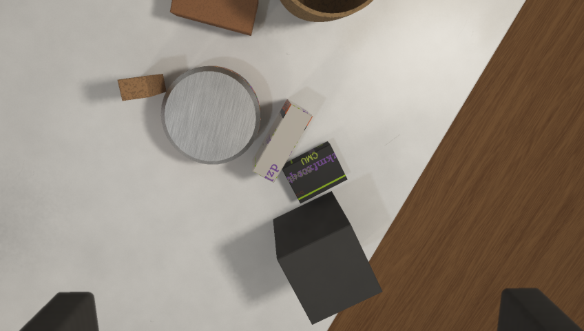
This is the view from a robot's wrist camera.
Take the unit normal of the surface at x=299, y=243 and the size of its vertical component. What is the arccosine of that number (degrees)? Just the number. 90
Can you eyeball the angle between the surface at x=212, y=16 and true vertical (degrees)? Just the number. 90
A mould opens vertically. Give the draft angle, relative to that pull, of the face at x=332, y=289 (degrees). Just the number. 90
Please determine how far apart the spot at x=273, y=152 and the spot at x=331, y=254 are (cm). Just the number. 10
